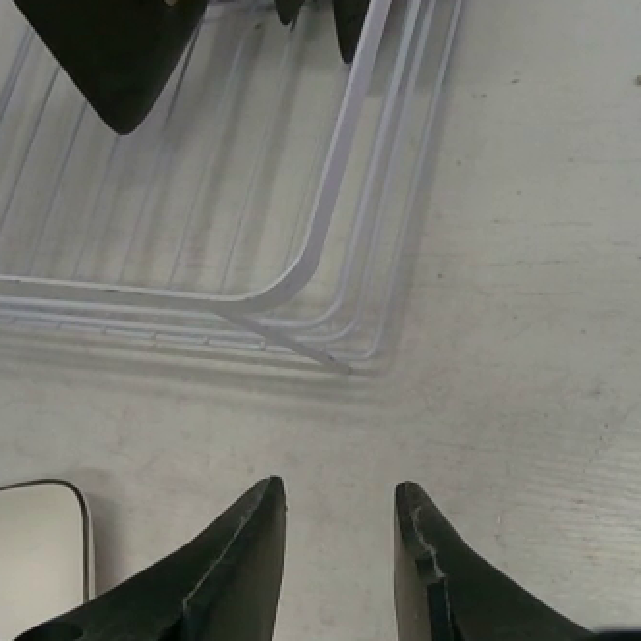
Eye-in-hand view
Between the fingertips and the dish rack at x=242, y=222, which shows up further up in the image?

the dish rack at x=242, y=222

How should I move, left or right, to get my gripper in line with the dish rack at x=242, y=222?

left

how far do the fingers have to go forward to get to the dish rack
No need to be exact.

231 mm

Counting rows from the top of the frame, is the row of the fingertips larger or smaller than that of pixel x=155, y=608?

smaller

